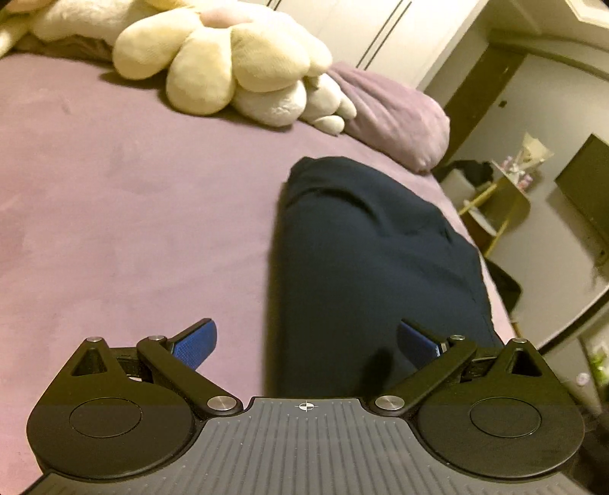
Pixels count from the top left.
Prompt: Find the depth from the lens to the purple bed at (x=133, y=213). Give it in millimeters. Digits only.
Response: 257

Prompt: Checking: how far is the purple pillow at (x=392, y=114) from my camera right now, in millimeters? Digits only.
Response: 759

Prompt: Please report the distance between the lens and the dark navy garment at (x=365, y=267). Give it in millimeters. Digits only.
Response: 214

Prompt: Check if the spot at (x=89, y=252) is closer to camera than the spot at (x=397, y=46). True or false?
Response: True

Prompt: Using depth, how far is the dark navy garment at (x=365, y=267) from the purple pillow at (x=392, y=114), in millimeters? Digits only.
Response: 722

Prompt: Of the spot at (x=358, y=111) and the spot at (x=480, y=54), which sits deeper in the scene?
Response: spot at (x=480, y=54)

